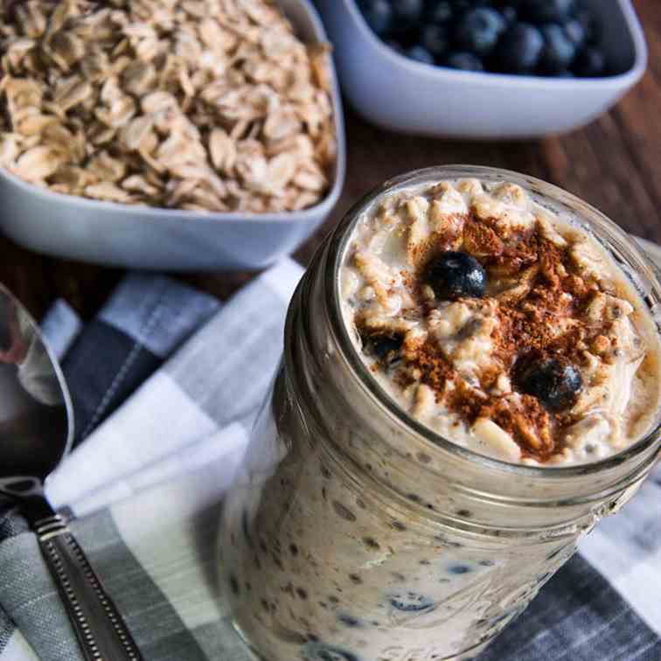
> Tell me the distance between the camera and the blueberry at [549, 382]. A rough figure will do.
Approximately 0.32 m.
